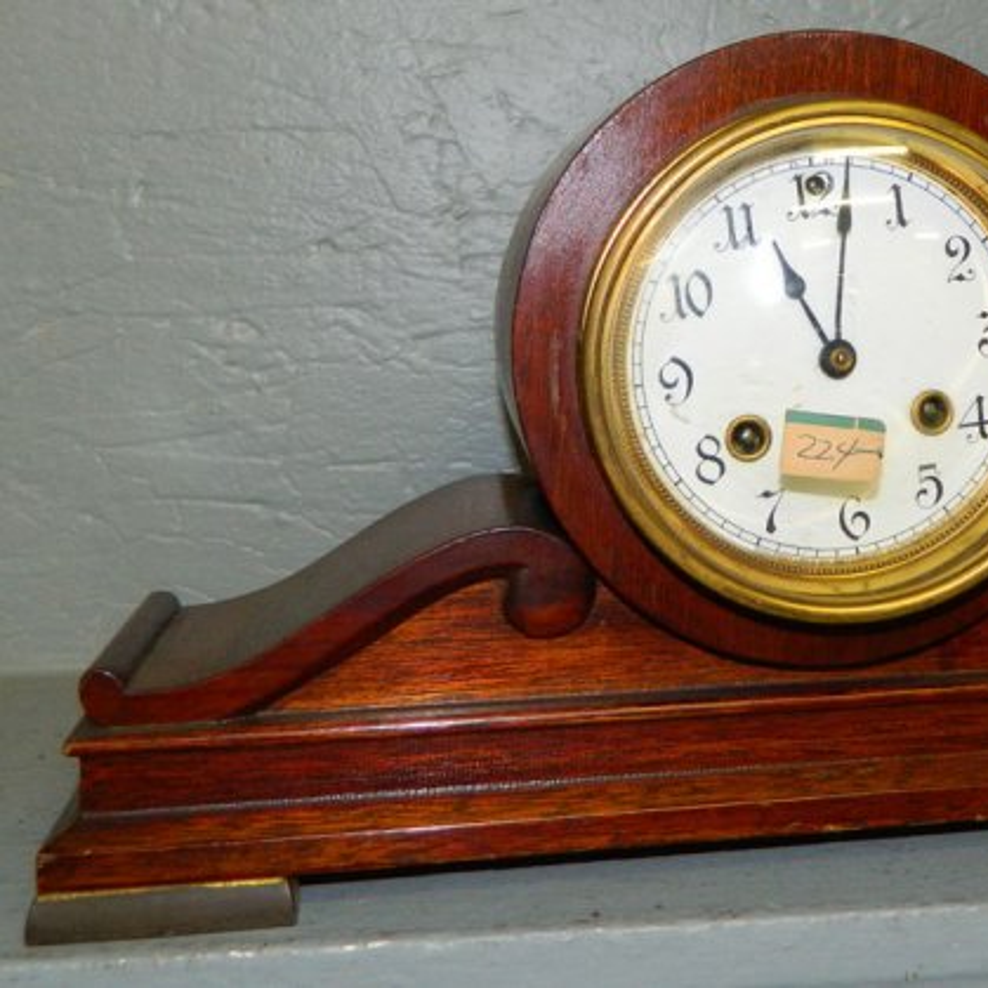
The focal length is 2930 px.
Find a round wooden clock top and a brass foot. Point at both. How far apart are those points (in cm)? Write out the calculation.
Round wooden clock top: at (602, 208), depth: about 88.3 cm
Brass foot: at (161, 911), depth: about 88.1 cm
Offset across the image: about 25.0 cm
Depth offset = 88.3 - 88.1 = 0.2 cm
Total distance = sqrt(offset across the image^2 + depth offset^2) = sqrt(25.0^2 + 0.2^2) = 25.0 cm
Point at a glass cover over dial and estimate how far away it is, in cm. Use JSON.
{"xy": [838, 364], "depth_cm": 89.6}
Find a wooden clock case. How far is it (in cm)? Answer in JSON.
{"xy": [701, 694], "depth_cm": 91.1}
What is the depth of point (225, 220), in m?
1.071
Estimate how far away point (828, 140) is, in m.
0.885
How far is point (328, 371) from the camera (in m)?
1.089
